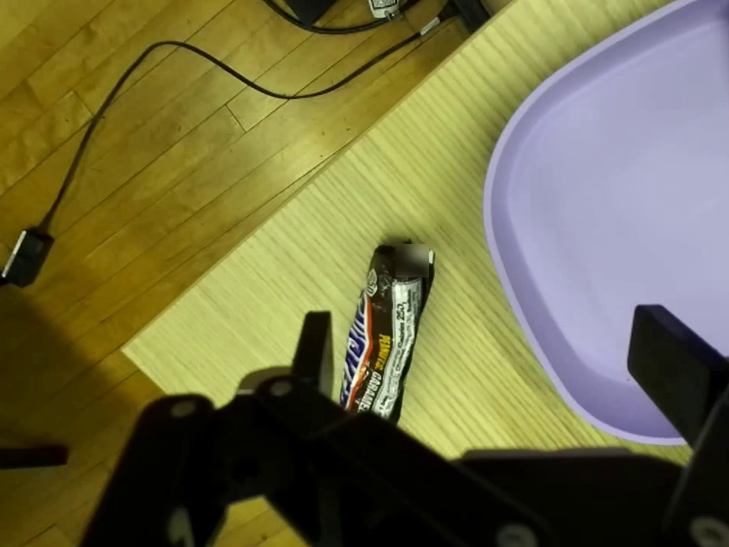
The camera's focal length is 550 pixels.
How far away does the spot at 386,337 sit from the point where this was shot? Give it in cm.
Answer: 25.3 cm
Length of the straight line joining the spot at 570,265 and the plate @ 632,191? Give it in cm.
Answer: 4.3 cm
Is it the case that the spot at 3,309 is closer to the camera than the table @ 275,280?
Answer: no
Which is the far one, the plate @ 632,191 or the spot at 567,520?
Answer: the plate @ 632,191
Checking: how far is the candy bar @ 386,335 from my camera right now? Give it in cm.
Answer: 25.2 cm
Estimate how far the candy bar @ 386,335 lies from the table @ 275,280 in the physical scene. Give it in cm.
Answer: 6.2 cm
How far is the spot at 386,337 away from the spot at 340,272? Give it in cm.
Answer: 4.0 cm
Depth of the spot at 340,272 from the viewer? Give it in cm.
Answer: 26.9 cm
